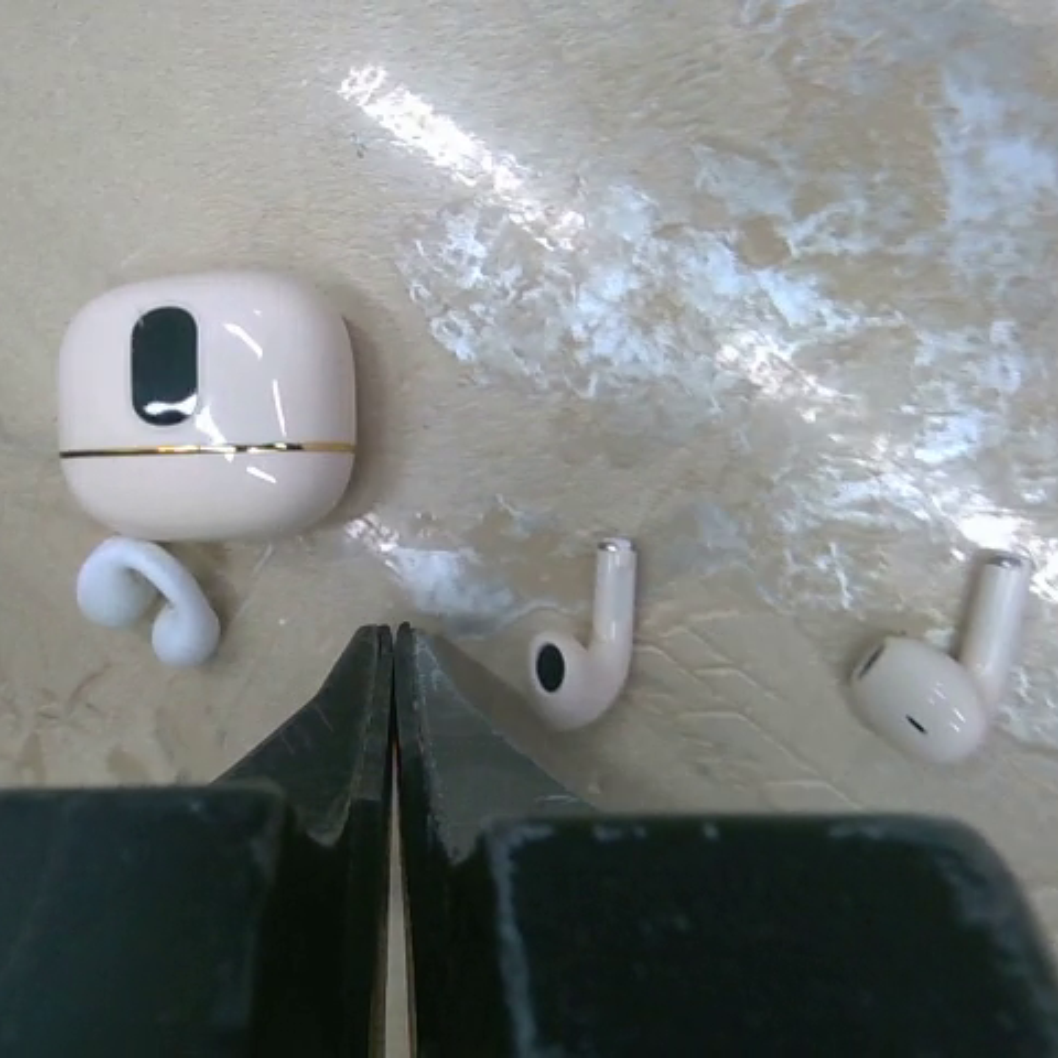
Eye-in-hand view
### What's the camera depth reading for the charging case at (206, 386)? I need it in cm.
approx. 13.5cm

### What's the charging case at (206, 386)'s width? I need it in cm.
approx. 5.0cm

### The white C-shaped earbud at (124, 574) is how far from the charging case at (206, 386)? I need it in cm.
approx. 4.0cm

